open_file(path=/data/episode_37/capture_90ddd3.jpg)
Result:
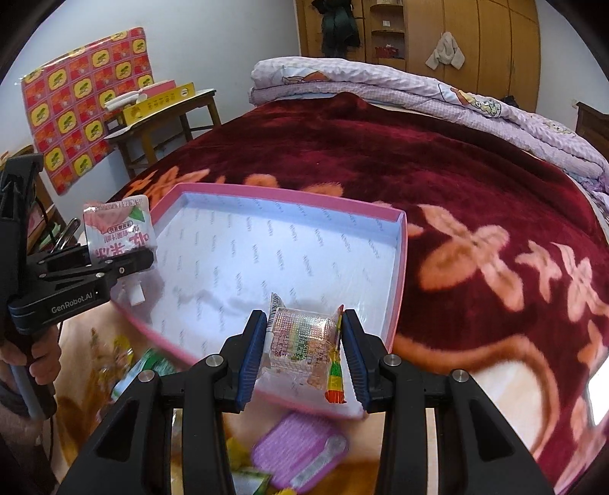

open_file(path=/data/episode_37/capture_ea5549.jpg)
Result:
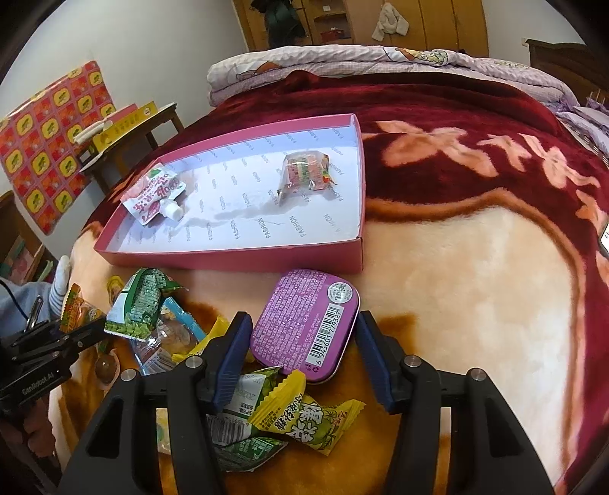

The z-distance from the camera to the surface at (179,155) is 27.3cm.
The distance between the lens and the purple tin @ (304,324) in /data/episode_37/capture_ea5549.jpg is 11.2cm.
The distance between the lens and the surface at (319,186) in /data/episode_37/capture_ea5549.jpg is 18.4cm.
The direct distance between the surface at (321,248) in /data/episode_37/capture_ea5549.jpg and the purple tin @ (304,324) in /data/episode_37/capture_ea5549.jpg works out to 4.0cm.
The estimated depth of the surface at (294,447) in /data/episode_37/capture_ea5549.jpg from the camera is 8.9cm.
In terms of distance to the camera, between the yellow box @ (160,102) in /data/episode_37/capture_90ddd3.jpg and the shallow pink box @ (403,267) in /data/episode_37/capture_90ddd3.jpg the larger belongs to the yellow box.
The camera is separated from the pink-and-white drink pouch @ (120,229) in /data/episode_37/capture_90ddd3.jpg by 15.6cm.
